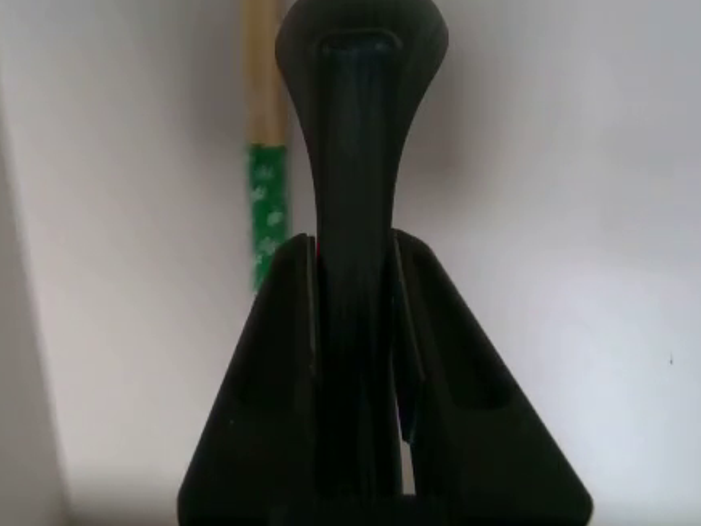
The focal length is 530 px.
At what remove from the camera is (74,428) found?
0.804 feet

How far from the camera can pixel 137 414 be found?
9.46 inches

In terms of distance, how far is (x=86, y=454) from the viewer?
0.25m

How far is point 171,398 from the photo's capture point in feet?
0.78

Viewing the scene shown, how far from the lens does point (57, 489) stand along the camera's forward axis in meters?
0.24

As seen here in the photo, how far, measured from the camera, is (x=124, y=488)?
25.3 centimetres

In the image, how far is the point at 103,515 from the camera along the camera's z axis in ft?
0.85

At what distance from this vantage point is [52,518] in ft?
0.77

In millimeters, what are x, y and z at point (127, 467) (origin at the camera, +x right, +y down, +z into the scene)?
(-109, 100, 249)

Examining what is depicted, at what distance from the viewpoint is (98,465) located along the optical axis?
0.820 ft
